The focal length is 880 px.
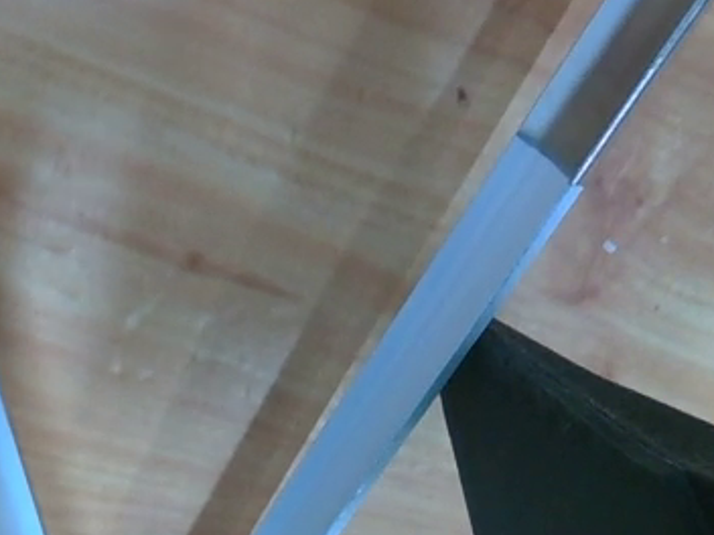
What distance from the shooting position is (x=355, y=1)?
134 mm

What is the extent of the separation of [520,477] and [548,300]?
4.8 cm

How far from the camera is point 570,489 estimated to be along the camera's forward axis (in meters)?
0.10

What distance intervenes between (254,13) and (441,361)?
0.06 meters

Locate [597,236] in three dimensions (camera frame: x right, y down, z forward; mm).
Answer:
(39, -6, 157)

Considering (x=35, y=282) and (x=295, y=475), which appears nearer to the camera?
(x=35, y=282)

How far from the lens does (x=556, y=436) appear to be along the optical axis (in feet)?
0.36

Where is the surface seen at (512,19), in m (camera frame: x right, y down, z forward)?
(0.023, -0.038, 0.140)

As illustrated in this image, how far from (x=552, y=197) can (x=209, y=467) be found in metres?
0.08

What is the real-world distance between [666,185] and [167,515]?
0.11 m

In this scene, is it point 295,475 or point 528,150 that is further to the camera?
point 295,475

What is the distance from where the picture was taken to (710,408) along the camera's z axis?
176 millimetres

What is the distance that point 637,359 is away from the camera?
0.553 feet

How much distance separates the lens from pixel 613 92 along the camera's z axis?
0.14m

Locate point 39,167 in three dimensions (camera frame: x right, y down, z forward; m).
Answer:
(-0.051, -0.016, 0.135)

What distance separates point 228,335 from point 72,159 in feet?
0.14

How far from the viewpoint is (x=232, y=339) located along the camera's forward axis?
0.15 metres

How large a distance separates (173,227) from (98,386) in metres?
0.03

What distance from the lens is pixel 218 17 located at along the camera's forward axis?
5.16 inches

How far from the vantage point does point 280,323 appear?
15.4 centimetres
